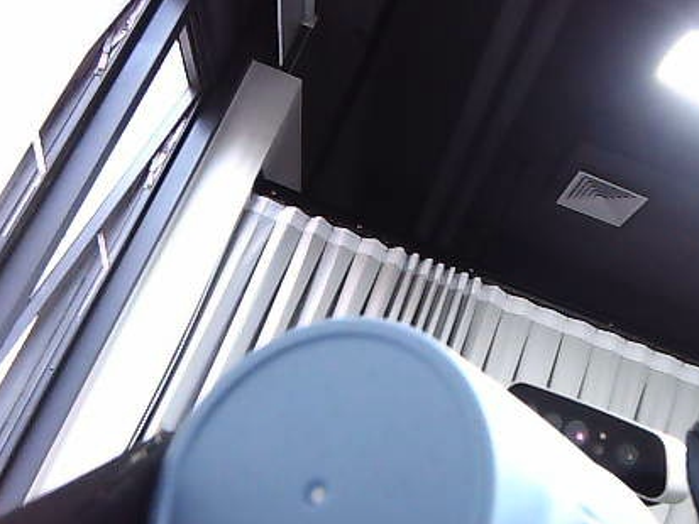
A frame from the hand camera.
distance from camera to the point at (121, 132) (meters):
2.7
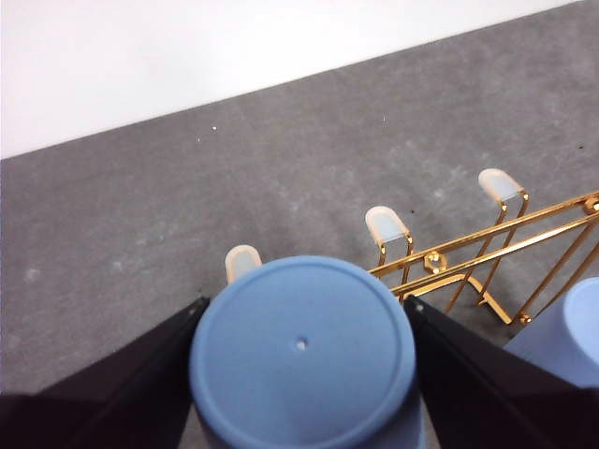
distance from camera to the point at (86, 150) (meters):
0.6
